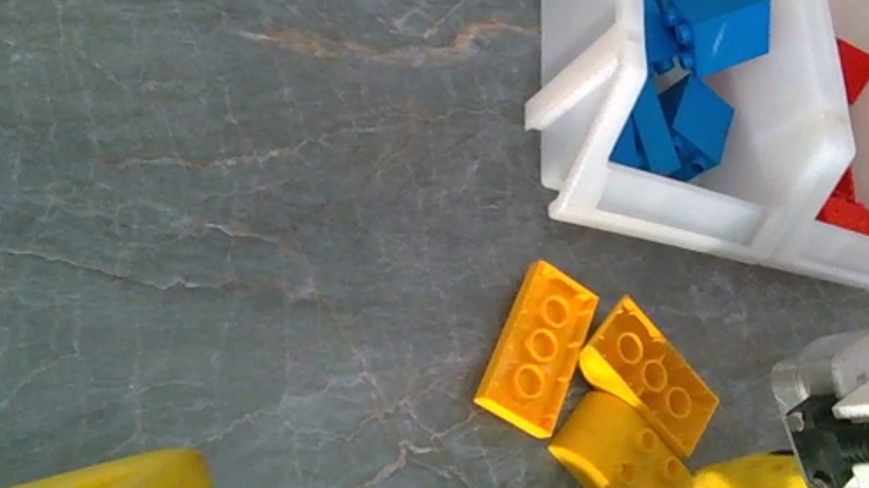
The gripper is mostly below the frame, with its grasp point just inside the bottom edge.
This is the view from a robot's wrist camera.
depth of the red lego @ [857, 64] - 421 millimetres.
three-part end effector move to the solid blue brick @ [720, 16] - Right: 84 millimetres; up: 19 millimetres; forward: 264 millimetres.
the red lego @ [857, 64] L-R distance from jaws - Right: 194 millimetres.
